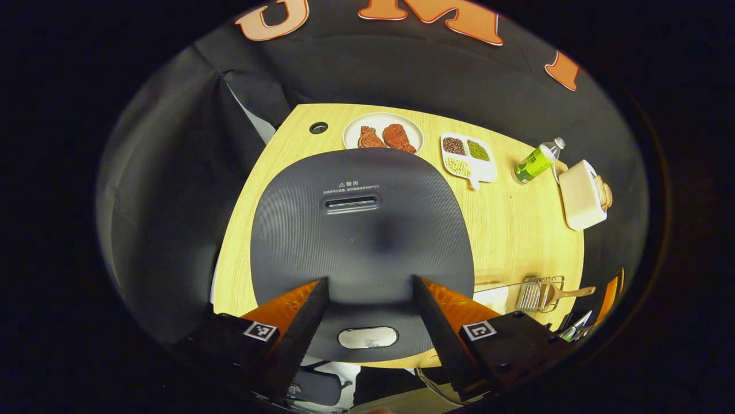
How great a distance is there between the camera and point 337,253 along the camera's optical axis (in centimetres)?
15.7

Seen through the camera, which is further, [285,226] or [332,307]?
[285,226]

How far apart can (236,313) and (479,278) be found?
557mm

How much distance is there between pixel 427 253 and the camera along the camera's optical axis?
155 mm

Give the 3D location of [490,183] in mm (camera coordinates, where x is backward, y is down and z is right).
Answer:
(-405, -80, 326)

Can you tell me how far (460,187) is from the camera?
40.0 cm

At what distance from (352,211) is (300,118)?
1.782ft

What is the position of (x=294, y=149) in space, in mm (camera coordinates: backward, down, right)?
(-463, -194, -208)

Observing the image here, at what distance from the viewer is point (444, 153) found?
437 millimetres

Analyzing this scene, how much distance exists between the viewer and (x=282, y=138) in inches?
18.99

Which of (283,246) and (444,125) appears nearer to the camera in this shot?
(283,246)

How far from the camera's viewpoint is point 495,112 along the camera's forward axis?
1.377ft

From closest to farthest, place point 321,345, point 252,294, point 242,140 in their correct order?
point 321,345
point 252,294
point 242,140

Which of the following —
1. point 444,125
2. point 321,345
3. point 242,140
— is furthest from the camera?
point 242,140

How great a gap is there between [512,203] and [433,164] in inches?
9.98

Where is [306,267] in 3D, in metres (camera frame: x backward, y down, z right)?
(-0.152, 0.059, -0.056)

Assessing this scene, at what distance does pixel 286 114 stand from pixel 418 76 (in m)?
0.732

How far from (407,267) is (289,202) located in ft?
0.448

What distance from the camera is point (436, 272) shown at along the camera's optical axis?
14.8cm

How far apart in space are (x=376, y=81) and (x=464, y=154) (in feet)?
1.267

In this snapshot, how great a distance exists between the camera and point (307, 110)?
546 mm

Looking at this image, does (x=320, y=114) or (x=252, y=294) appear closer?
(x=252, y=294)

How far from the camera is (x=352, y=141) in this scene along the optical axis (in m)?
0.446
